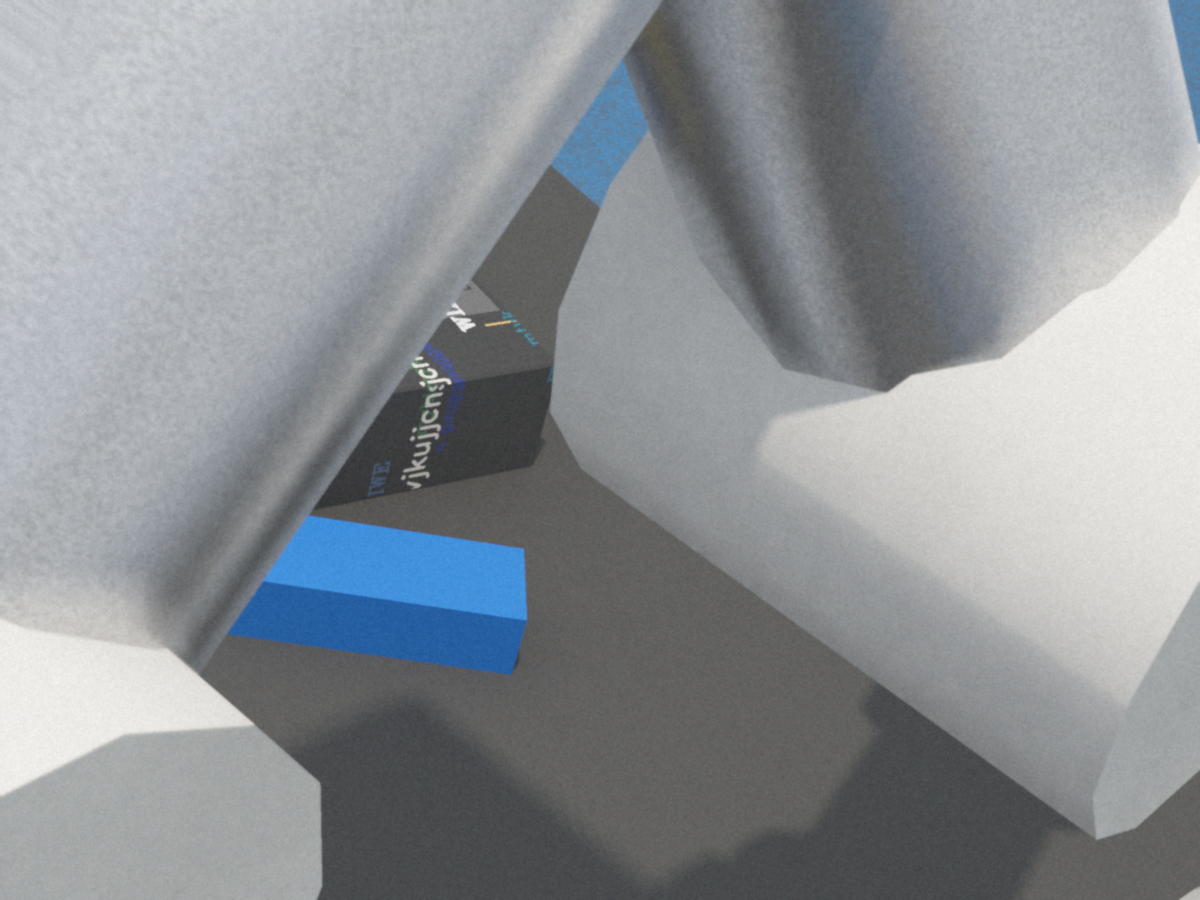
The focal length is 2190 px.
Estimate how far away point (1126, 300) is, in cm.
26.6
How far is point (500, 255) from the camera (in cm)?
75.8
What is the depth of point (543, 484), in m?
0.653
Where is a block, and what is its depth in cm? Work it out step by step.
Position in the image: (393, 596)
Opposite edges: (373, 654), (391, 529)
Size in pixels = √((391 − 373)² + (654 − 529)²) = 126 px
True size ≈ 3.5 cm
Distance = focal length × true size / size in pixels = 2190 × 3.5 / 126 = 60.8 cm
